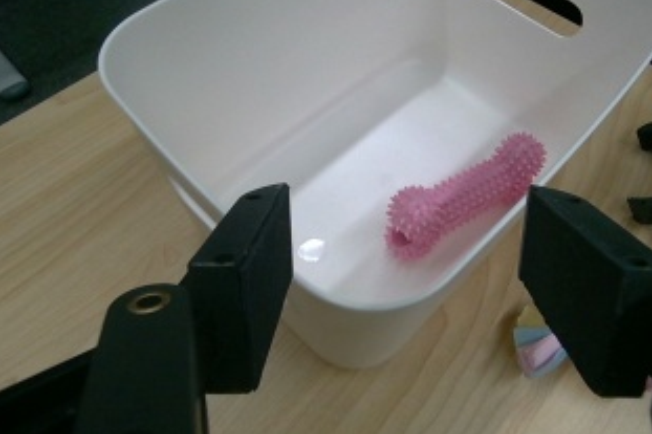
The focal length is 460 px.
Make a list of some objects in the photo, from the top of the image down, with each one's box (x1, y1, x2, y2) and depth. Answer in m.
pink spiky dog toy: [386, 132, 545, 260]; 0.264 m
small pastel striped object: [514, 306, 568, 377]; 0.253 m

